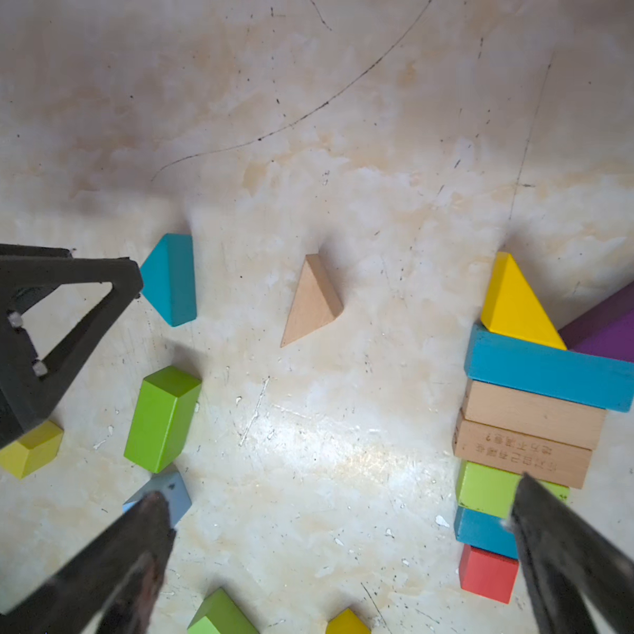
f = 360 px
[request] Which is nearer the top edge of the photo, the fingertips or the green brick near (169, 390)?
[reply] the green brick near (169, 390)
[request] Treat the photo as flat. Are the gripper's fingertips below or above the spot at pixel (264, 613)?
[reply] above
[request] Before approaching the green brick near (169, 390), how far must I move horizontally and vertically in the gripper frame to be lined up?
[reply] 12.1 centimeters left; 7.1 centimeters down
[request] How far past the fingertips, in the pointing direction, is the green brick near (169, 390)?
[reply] 13.1 centimeters
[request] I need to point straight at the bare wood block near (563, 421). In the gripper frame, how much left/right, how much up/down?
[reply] 13.0 centimeters right; 6.4 centimeters down
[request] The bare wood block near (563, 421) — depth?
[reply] 21.1 centimeters
